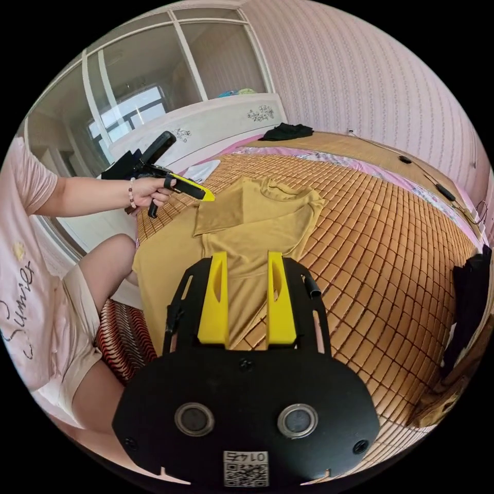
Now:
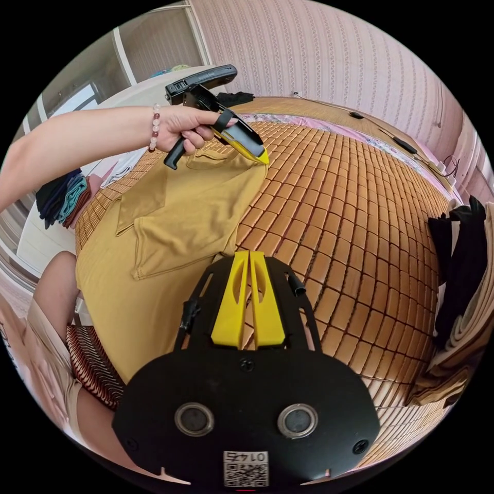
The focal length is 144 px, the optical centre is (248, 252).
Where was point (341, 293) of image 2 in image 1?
[376, 315]
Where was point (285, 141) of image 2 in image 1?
[345, 186]
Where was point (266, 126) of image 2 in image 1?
[328, 168]
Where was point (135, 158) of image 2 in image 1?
[206, 171]
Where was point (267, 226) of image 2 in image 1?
[329, 258]
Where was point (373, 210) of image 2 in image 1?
[409, 256]
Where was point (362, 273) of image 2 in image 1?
[393, 304]
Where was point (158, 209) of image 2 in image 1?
[236, 225]
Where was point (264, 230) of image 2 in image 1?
[327, 260]
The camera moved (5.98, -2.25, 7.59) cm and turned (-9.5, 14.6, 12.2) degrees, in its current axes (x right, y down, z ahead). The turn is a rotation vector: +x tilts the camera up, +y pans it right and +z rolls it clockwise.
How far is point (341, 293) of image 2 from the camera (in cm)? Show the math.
Same point in image 1: (376, 315)
Lens distortion: too large to triangulate
Estimated depth: about 16.1 cm
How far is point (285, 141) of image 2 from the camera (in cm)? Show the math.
Same point in image 1: (345, 186)
Lens distortion: too large to triangulate
Estimated depth: about 36.1 cm
